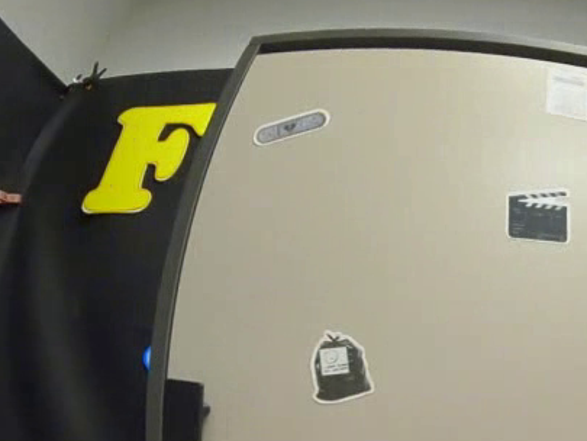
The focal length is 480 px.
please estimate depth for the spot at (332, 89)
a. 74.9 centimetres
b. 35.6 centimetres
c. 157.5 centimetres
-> b
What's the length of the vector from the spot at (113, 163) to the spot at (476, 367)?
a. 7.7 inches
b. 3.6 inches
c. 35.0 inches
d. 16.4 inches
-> c
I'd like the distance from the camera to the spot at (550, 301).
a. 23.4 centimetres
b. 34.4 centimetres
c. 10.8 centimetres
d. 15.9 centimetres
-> a
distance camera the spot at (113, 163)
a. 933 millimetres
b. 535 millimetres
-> a
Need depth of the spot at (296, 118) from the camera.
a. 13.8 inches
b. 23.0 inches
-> a
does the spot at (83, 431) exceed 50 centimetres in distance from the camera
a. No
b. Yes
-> b
